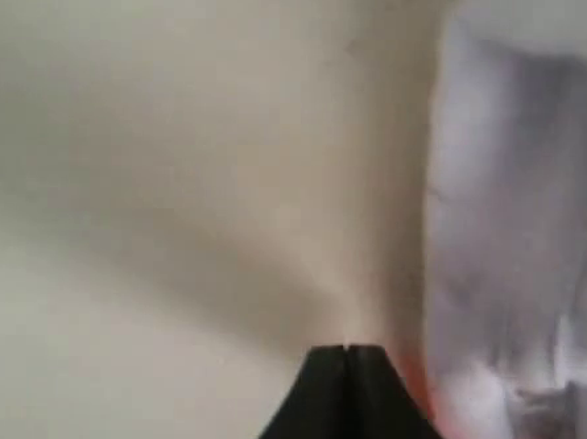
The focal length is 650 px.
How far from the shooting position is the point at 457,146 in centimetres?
9.9

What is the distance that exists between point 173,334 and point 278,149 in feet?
0.20

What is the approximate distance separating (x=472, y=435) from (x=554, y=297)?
3.4 cm

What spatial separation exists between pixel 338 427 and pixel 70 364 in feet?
0.35

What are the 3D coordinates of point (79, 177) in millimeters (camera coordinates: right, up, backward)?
(-42, 8, -134)

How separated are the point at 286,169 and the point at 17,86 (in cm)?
5.4

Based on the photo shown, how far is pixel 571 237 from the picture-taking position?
0.10 meters

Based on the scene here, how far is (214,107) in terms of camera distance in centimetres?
11.1

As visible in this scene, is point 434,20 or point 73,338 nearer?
point 434,20

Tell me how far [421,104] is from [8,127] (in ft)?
0.27

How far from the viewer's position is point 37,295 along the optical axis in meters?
0.16

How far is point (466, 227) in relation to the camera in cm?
10.7

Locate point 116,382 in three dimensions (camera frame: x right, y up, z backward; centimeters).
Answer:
(-4.5, -4.2, -17.2)

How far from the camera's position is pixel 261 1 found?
0.10 meters

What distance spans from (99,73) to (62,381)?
0.326ft

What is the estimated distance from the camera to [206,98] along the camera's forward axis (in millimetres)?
111

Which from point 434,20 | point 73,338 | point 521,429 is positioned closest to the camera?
point 434,20

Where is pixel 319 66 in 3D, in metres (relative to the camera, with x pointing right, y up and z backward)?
(0.004, 0.024, -0.100)

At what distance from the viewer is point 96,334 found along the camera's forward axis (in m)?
0.16

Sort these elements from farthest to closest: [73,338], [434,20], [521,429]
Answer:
[73,338]
[521,429]
[434,20]

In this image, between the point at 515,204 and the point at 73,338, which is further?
the point at 73,338

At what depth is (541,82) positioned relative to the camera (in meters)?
0.09

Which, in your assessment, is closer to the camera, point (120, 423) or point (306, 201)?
point (306, 201)
